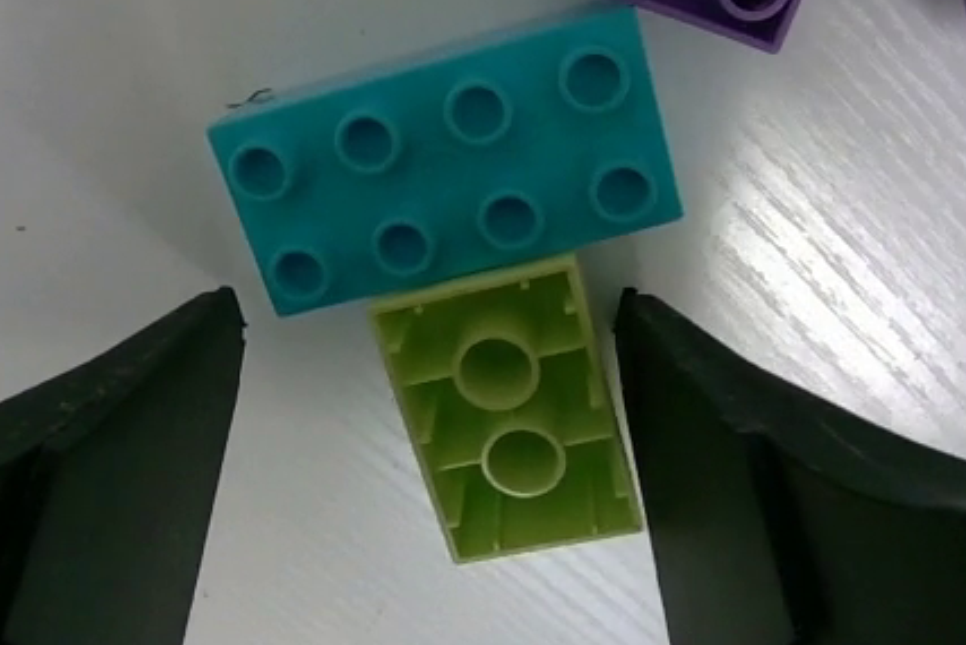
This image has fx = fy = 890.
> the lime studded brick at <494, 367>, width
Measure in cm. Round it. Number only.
3
